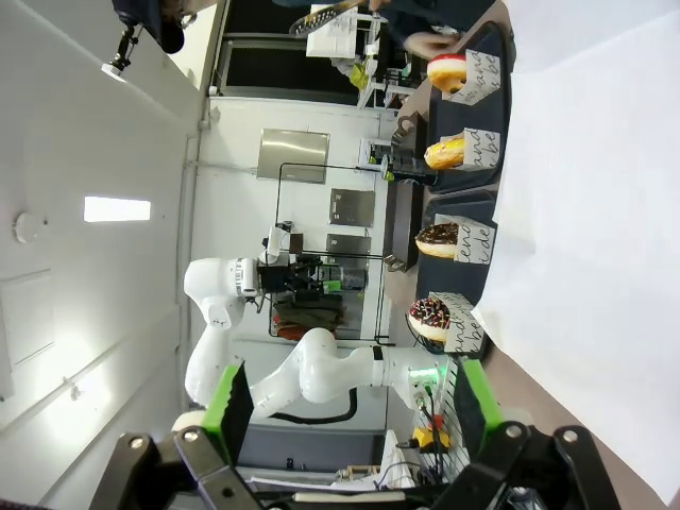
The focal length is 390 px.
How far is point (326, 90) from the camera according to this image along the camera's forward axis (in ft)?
11.583

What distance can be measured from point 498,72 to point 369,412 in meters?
3.751

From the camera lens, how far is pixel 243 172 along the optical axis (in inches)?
143.92

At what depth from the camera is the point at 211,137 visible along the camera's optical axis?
362.0 cm

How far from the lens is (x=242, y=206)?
3.702 m

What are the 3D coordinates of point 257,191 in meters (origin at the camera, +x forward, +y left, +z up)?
(3.675, 0.746, 0.733)

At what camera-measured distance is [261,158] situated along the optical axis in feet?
11.909

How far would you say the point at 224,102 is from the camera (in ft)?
11.692

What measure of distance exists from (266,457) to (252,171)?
2835mm

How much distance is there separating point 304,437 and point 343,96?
10.992 feet

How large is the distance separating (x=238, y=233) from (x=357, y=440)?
2.361 m

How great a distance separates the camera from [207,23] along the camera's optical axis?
10.000ft

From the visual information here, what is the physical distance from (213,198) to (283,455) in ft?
8.713

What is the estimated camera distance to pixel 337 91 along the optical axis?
3.528 metres

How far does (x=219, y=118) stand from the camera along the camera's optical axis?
3590 millimetres

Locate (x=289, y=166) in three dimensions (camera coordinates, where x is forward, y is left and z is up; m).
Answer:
(3.635, 0.432, 0.972)

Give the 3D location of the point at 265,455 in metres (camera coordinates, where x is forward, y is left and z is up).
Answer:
(3.515, 0.690, -1.873)
